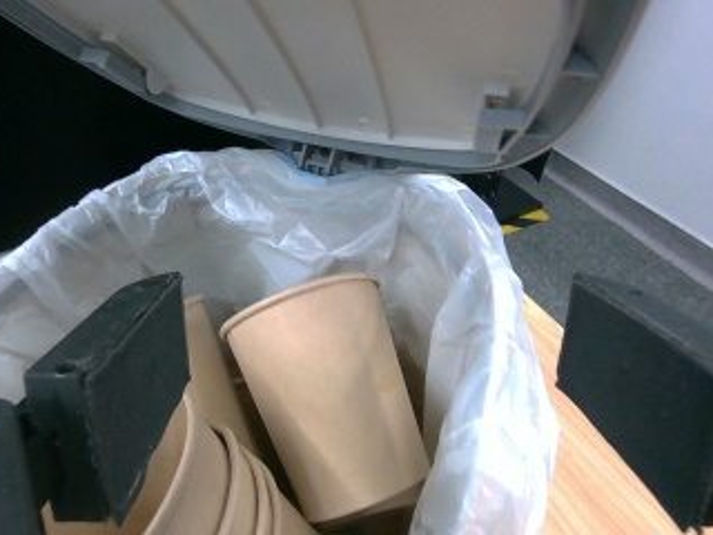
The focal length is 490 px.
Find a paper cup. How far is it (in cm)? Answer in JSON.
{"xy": [310, 337], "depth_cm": 18.2}
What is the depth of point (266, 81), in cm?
19.1
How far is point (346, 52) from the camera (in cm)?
15.0
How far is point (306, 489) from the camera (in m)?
0.179
